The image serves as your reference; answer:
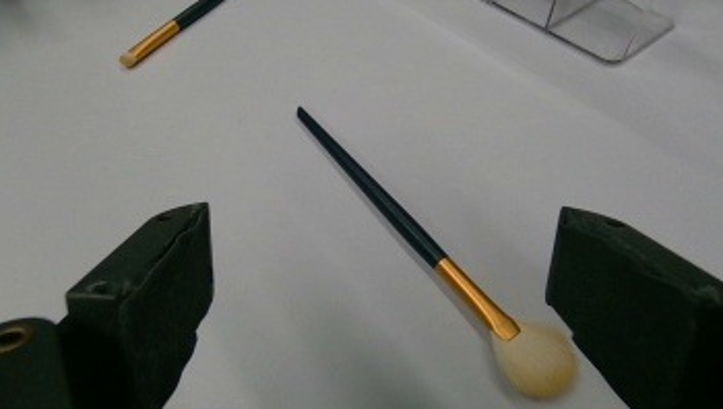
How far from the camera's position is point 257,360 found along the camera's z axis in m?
0.160

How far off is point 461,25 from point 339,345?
0.649 ft

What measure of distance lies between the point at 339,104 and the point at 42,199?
0.155 m

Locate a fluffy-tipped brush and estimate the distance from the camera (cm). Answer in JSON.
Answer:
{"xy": [430, 250], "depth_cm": 17.5}

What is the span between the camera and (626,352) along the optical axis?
78 millimetres

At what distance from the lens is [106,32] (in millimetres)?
292

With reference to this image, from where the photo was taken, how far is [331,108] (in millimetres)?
231

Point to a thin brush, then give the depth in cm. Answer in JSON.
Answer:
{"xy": [199, 7], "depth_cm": 29.0}

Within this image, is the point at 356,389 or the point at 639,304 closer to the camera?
the point at 639,304

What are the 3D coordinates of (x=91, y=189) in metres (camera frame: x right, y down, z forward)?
(-0.133, -0.008, 0.212)

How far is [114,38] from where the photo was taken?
0.287 metres

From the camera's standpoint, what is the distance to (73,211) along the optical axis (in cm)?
20.5

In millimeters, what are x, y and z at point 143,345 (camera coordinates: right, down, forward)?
(-32, 21, 65)

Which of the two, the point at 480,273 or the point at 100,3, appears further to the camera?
the point at 100,3

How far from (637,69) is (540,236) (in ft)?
0.392

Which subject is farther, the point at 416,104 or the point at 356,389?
the point at 416,104

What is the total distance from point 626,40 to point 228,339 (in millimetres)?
247

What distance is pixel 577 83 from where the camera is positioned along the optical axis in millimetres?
229

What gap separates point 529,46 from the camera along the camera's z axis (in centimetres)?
24.9
